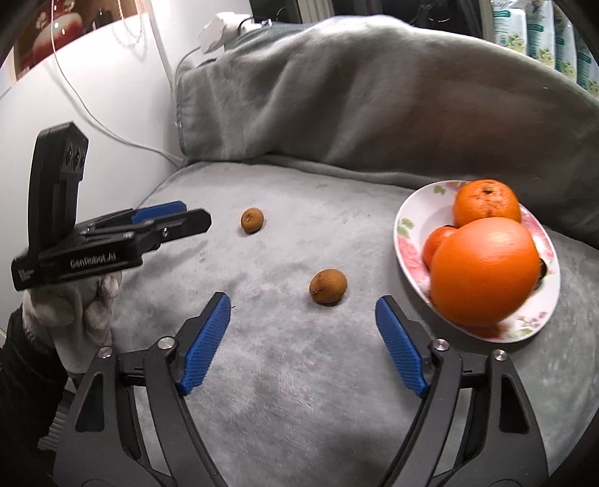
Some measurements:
Query: Tell me how far into the scene the grey blanket at (300,375) sits, measured from the camera. [cm] Roughly is fine. Format: JSON
Result: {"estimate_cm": 14}
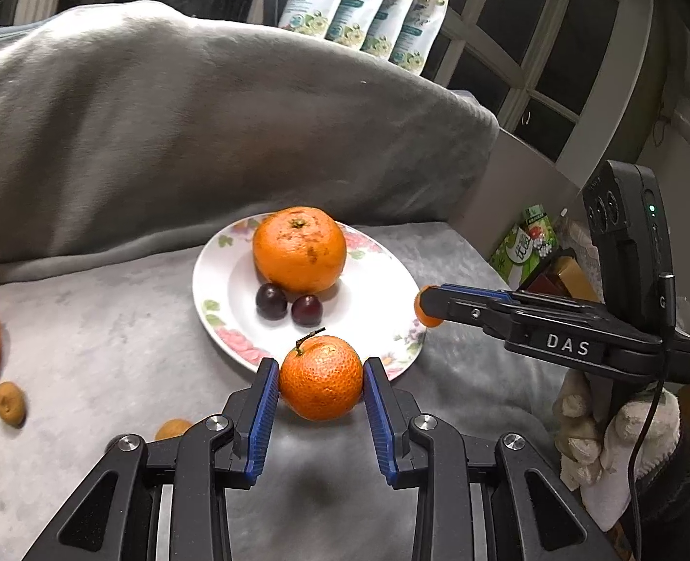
Query: Tell me how far into the scene the small orange fruit at (425,316) sits, measured from the camera. [cm] Roughly is fine. Format: JSON
Result: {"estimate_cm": 19}
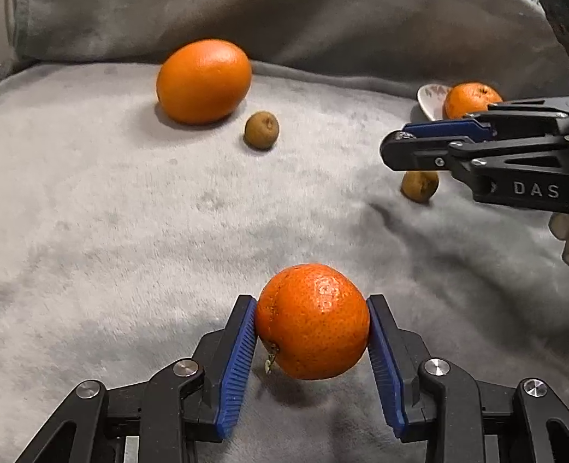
Query: Tell me how far into the scene the mandarin at (313,322) sits, measured from the camera. [cm] Roughly is fine. Format: JSON
Result: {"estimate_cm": 10}
